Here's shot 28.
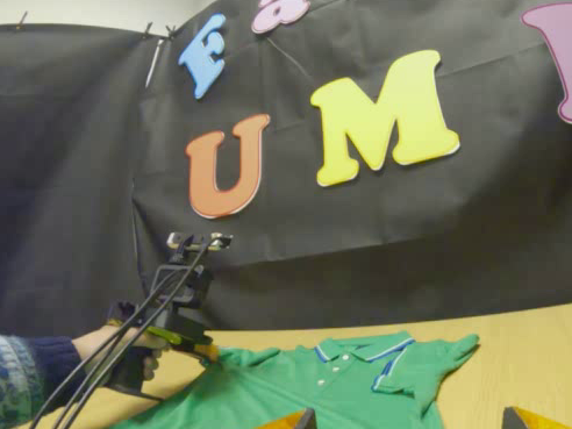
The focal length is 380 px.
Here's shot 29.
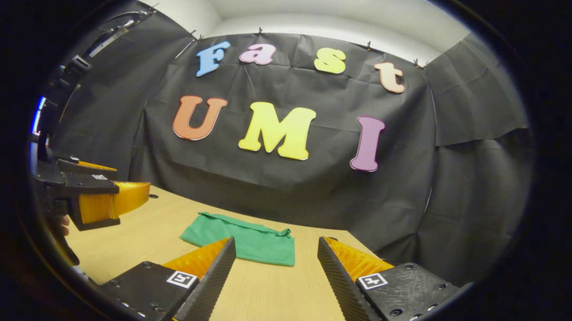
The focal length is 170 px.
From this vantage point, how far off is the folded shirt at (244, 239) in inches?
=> 19.7 in
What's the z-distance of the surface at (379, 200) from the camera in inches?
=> 29.1 in
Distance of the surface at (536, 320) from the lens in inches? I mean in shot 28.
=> 18.2 in
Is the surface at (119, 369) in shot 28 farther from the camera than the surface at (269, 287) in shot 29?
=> yep
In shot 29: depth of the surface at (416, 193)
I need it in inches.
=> 27.2 in
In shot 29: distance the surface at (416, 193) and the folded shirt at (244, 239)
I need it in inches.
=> 34.8 in
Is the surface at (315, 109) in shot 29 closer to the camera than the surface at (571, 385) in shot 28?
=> nope
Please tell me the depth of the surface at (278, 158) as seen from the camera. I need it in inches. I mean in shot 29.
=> 31.4 in
